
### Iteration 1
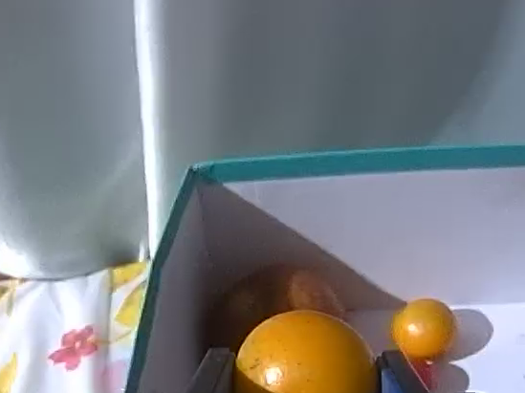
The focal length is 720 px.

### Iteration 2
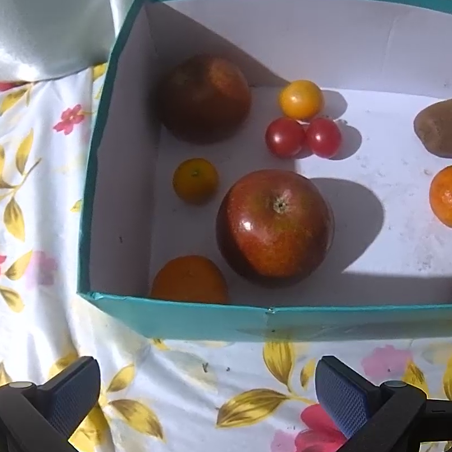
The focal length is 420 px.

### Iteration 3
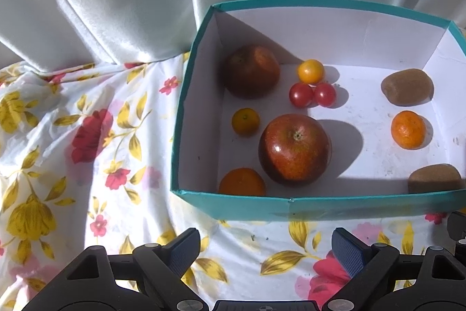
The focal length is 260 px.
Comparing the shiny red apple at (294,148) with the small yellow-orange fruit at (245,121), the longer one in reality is the shiny red apple.
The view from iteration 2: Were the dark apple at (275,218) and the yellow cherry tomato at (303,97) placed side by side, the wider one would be the dark apple.
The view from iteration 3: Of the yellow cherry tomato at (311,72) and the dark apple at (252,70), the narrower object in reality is the yellow cherry tomato.
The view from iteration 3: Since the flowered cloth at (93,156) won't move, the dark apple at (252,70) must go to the left in the image to meet it.
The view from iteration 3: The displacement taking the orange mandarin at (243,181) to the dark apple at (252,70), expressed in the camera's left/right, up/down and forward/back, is 7 mm to the right, 119 mm up and 26 mm forward.
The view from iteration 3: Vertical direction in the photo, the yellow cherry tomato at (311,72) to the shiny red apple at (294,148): down.
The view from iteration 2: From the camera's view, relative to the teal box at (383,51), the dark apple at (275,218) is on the left.
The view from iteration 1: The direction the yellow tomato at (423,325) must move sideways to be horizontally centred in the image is left.
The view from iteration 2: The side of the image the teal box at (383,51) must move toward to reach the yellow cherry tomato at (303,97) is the left.
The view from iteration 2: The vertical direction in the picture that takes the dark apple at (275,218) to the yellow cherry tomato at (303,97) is up.
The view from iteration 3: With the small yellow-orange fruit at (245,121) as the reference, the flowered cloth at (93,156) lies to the left in the picture.
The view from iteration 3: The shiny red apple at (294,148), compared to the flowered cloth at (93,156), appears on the right side in the image.
